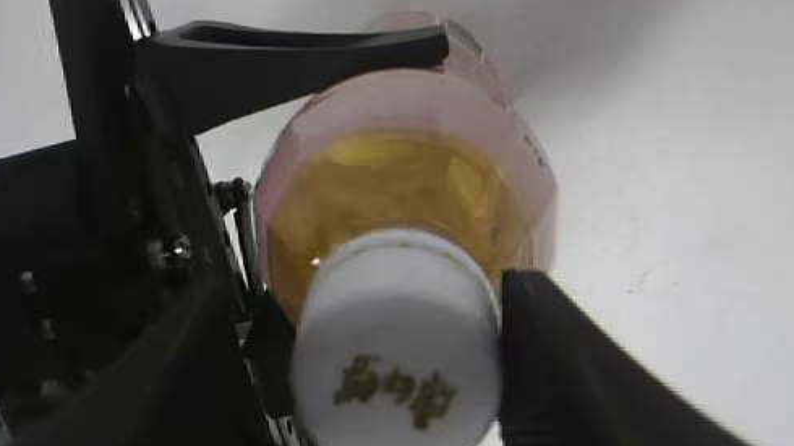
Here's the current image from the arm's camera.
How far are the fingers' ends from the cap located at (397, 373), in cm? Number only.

1.6

